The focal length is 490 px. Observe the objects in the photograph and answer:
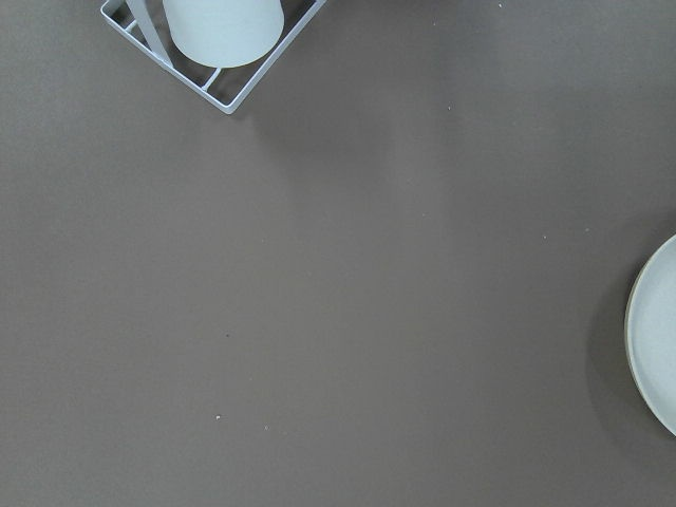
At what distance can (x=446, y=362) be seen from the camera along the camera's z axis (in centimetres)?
40.0

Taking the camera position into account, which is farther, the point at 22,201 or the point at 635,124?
the point at 635,124

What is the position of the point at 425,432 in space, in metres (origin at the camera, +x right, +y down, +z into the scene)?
(0.069, 0.140, 0.392)

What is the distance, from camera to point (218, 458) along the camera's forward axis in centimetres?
37.4

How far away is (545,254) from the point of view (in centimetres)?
42.0

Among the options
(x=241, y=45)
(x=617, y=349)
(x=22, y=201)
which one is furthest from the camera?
(x=617, y=349)

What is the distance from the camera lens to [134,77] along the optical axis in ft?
1.315

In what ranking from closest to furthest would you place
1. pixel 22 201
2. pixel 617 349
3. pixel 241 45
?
pixel 241 45
pixel 22 201
pixel 617 349

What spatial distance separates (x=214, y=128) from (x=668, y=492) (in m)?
0.484

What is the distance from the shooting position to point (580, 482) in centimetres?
40.1

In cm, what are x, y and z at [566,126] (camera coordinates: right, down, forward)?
(20.2, -11.6, 43.5)

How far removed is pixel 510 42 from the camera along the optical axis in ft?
1.440

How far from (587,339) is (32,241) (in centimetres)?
45.6

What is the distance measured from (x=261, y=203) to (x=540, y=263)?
24.0 cm

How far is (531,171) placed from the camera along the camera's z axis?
427 mm

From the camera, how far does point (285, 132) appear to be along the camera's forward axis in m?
0.409

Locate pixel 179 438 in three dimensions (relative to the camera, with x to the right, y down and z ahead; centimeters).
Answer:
(-12.1, 13.8, 37.3)

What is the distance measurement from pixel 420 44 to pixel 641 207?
24.2cm

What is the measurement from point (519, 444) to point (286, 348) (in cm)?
20.4

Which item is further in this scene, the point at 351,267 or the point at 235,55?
the point at 351,267

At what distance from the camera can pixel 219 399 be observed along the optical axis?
37.9 centimetres

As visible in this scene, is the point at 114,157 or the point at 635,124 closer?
the point at 114,157

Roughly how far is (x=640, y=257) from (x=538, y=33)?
0.220 m
